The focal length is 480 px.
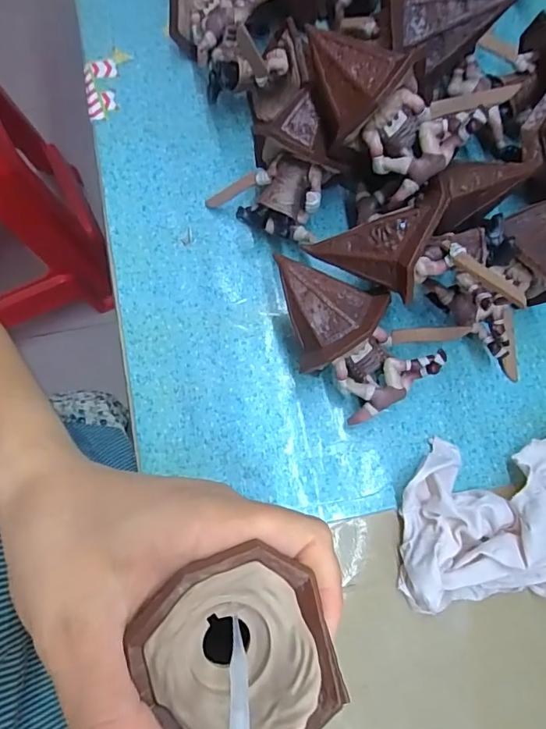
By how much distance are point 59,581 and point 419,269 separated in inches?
8.35

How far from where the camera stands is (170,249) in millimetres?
327

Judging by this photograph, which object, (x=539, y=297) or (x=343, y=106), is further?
(x=539, y=297)

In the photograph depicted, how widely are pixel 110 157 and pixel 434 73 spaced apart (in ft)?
0.72

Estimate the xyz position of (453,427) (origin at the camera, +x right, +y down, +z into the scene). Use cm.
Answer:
(11.2, 3.9, 30.1)

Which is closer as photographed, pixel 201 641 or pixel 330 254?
pixel 201 641

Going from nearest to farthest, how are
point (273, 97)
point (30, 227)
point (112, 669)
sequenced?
point (112, 669) < point (273, 97) < point (30, 227)

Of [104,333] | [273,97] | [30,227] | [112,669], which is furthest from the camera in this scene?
[104,333]

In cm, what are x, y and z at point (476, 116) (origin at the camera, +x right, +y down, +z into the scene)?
(10.6, -12.9, 25.2)

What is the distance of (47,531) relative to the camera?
0.16 metres

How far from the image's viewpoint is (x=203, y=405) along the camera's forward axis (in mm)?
302

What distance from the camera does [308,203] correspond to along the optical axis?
29.7cm

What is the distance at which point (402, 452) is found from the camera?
0.30 m

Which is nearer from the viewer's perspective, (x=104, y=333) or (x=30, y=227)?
(x=30, y=227)

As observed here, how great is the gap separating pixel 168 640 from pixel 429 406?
0.21 meters

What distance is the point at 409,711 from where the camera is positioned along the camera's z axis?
0.26 metres

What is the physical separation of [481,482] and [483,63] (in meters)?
0.27

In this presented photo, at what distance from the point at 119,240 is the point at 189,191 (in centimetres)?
5.9

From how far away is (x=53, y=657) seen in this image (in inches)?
5.60

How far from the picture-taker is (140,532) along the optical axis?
0.16m

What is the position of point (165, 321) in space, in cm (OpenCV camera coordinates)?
(-7.0, -2.8, 31.5)

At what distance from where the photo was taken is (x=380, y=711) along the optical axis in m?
0.26

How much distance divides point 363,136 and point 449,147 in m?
0.05
